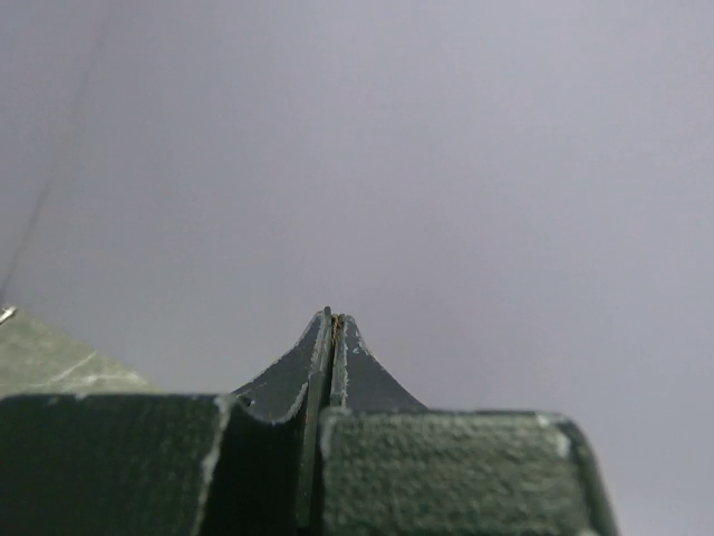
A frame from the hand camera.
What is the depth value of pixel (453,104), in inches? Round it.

18 inches

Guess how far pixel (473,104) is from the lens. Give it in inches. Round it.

18 inches

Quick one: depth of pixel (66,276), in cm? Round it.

59 centimeters

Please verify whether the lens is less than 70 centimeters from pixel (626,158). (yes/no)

yes

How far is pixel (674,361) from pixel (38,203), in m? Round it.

0.85 meters

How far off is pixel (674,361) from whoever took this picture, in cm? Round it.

58 centimeters

